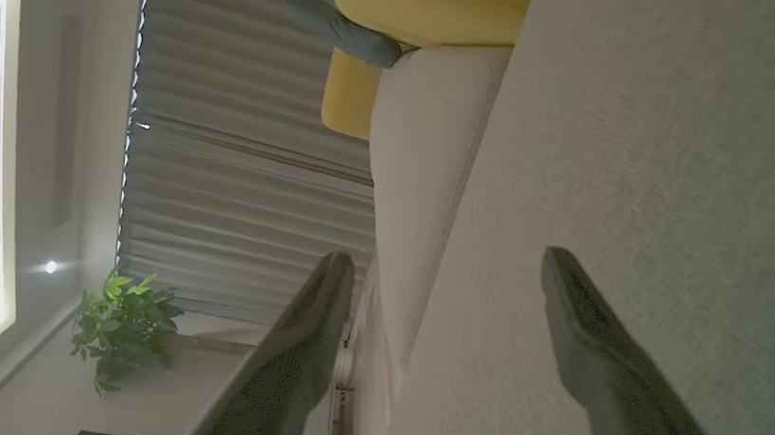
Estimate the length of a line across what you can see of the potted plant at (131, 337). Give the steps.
True size ≈ 62.5 cm
Edge pixels: (101, 292), (151, 367)
Apparent size = √((151 - 101)² + (367 - 292)²) = 90 px
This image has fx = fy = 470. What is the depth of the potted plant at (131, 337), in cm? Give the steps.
Distance from the camera = focal length × true size / apparent size = 470 × 62.5 / 90 = 326.4 cm
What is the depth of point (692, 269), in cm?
16.6
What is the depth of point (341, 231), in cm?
408.4
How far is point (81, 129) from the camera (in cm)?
342.8
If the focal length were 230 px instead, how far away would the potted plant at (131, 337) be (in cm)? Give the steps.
Distance from the camera = focal length × true size / apparent size = 230 × 62.5 / 90 = 159.7 cm
